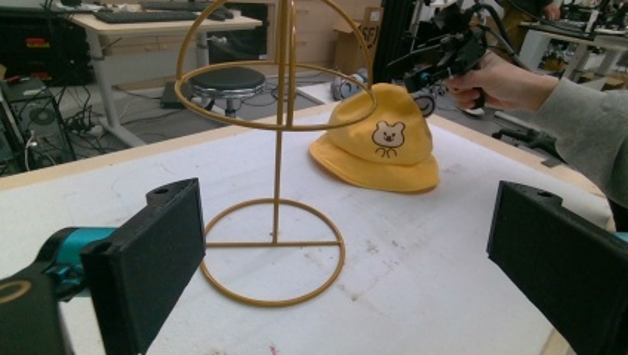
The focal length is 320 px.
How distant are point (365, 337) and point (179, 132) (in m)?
1.87

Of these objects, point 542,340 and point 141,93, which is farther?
point 141,93

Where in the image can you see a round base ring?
(274, 250)

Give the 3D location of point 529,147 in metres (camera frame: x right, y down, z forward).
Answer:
(1.419, -0.201, 2.106)

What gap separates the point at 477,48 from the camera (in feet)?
1.35

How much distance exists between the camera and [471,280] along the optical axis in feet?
1.14

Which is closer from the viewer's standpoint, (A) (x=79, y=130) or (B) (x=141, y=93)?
(A) (x=79, y=130)

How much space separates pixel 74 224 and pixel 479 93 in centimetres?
54.1

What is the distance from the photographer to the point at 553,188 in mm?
536

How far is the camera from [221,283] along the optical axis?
1.025ft

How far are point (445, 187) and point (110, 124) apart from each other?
1.81 m

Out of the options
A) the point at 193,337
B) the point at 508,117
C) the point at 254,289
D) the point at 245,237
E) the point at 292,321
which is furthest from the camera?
the point at 508,117

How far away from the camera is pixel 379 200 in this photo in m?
0.45

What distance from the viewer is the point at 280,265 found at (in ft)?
1.11

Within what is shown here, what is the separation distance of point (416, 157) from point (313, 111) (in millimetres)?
308

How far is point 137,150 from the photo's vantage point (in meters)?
0.50

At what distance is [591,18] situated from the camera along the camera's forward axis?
5.944 ft

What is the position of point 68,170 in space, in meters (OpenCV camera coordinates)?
(-0.341, -0.009, 0.443)
